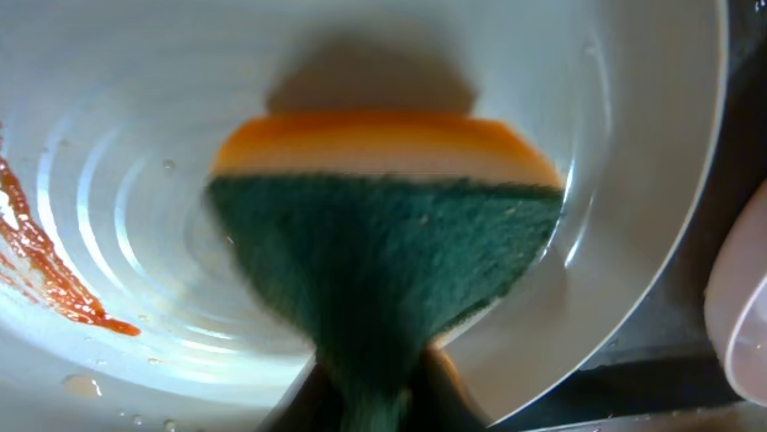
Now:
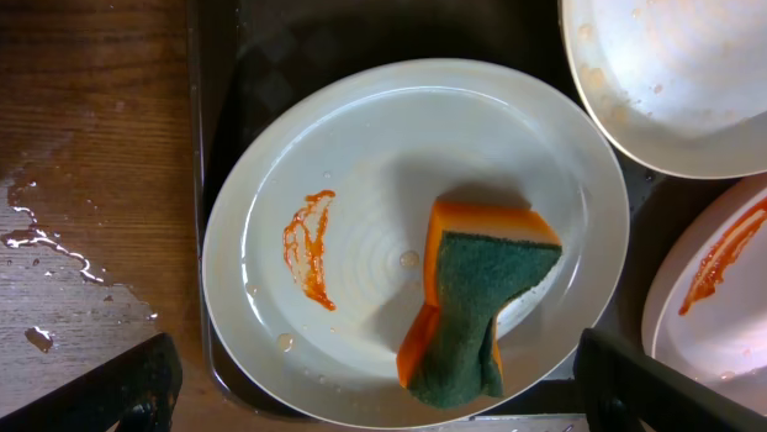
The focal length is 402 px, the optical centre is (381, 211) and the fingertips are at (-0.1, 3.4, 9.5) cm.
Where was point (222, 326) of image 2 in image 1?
out of view
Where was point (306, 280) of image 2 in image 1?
[52, 297]
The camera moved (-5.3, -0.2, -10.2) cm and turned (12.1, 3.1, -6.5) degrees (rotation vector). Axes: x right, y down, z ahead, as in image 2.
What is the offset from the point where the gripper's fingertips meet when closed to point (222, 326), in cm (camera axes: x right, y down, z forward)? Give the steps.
In image 1: out of view, so can't triangulate
Depth by eye ≈ 17.3 cm
Right of the camera = (x - centre x) · depth / focal length = (222 - 381) · 17.3 / 402 = -6.8 cm
Down from the camera = (y - centre y) · depth / focal length = (326 - 211) · 17.3 / 402 = 4.9 cm
From the fingertips = (right, down, depth) - fingertips = (-6.8, 4.9, 17.3) - (-0.1, 3.4, 9.5) = (-6.7, 1.5, 7.8) cm
If I closed now, would that point be between the fingertips? no
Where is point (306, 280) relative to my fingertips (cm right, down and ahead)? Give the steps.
In image 1: (52, 297)
Lens distortion: small
Corrected for the turn = (52, 297) rotated by (-12.1, -3.1, 6.5) degrees = (-23, 353)
Shift in x = -23 - 306 = -329 px
Pixels from centre = -23 - 381 = -404 px
Depth = (focal length · move right - pixels from centre · move ahead) / shift = (402 · (-5.3) - (-404) · (-10.2)) / (-329) = (-2130.6 - 4120.8) / (-329) = -6251.4 / (-329) = 19.0 cm
Right of the camera = (x - centre x) · depth / focal length = (306 - 381) · 19.0 / 402 = -3.5 cm
Down from the camera = (y - centre y) · depth / focal length = (280 - 211) · 19.0 / 402 = 3.3 cm
From the fingertips = (right, down, depth) - fingertips = (-3.5, 3.3, 19.0) - (-0.1, 3.4, 9.5) = (-3.4, -0.1, 9.5) cm
If I closed now, would that point be between the fingertips? no
